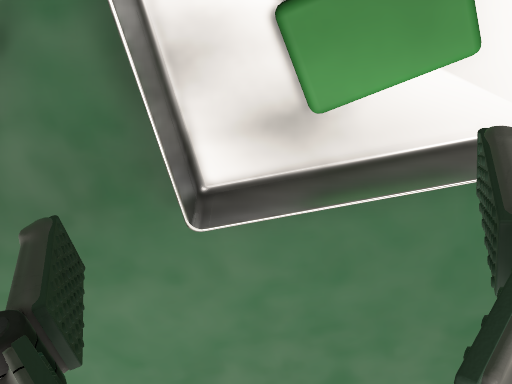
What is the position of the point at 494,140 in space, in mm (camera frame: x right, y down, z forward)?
(69, -15, 135)

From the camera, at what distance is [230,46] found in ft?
0.78

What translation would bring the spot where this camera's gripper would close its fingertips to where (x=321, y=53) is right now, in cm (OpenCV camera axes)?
(2.9, -7.1, 6.8)

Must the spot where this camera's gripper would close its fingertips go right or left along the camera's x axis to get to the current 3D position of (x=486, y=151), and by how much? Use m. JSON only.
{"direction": "right", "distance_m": 0.063}

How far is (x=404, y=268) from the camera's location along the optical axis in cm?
31.5

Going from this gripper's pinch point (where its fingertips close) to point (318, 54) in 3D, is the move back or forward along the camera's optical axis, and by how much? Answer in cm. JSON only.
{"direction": "forward", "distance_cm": 6.9}

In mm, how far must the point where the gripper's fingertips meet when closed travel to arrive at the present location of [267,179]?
118

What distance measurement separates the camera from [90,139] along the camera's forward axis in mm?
267

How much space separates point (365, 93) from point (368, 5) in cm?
4.3

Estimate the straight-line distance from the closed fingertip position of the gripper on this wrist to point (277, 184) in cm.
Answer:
11.5

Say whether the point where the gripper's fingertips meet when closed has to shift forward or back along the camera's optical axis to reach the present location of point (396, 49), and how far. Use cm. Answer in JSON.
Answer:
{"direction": "forward", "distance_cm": 6.8}

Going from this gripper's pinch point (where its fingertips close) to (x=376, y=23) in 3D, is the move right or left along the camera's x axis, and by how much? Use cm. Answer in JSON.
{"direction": "right", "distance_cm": 5.4}

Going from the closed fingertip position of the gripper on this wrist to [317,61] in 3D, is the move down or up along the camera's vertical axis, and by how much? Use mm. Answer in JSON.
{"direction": "up", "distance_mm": 68}

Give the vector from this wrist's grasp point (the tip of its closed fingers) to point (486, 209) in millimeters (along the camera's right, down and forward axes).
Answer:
(62, 1, -27)

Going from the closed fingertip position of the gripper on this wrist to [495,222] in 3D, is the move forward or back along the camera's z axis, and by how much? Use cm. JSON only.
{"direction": "back", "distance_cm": 4.6}

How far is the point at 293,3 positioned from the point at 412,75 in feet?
0.23

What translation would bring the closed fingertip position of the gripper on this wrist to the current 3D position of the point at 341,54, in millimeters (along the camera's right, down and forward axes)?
(39, -71, 69)

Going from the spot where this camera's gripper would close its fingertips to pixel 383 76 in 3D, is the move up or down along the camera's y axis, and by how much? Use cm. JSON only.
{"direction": "up", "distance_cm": 6.2}

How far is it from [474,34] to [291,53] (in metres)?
0.09

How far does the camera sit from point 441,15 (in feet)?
0.71
